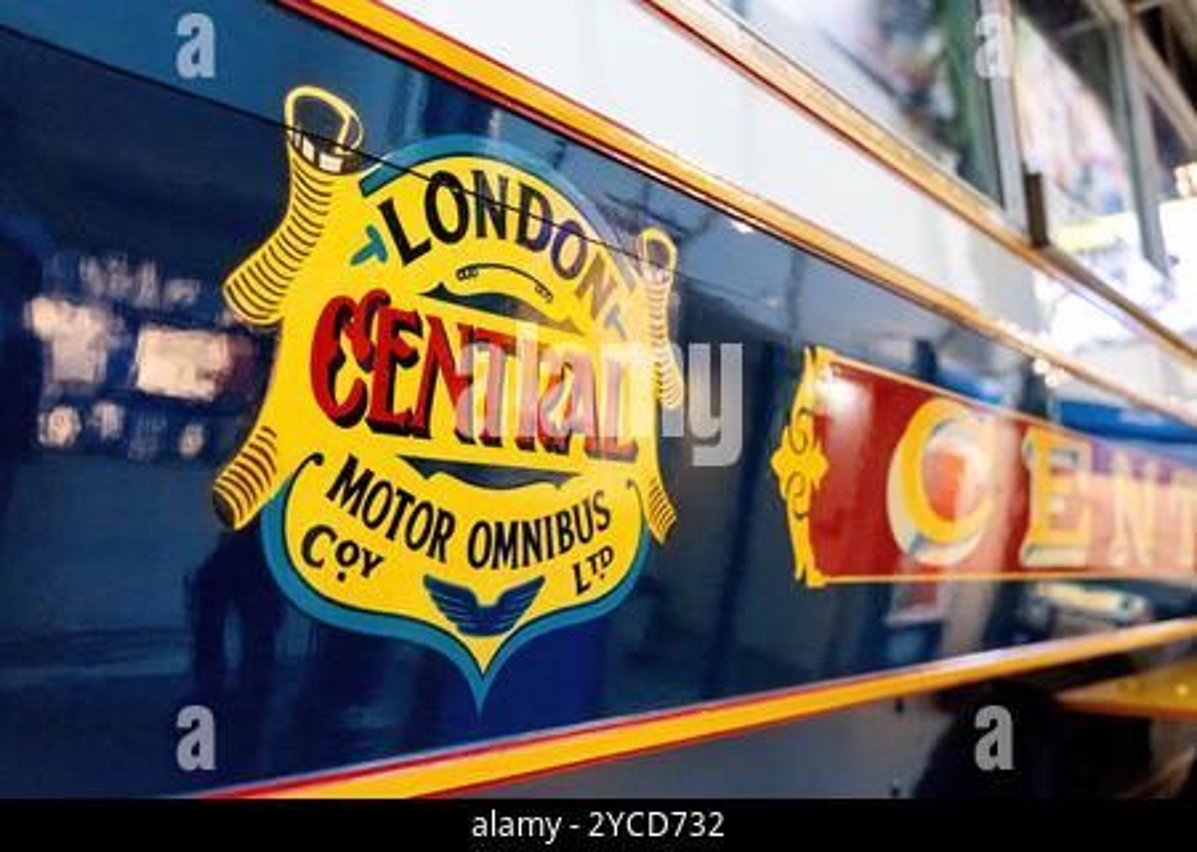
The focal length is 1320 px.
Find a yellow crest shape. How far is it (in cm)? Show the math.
Location: (453, 392)
Edges: (347, 105), (480, 701)
Apparent size = sqrt((480 - 347)**2 + (701 - 105)**2) = 611 px
Real size ~ 42.0 cm
Depth = focal length * real size / apparent size = 1320 * 42.0 / 611 = 90.7 cm
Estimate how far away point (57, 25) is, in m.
0.756
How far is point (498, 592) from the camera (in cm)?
92.3
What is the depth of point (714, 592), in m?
1.101
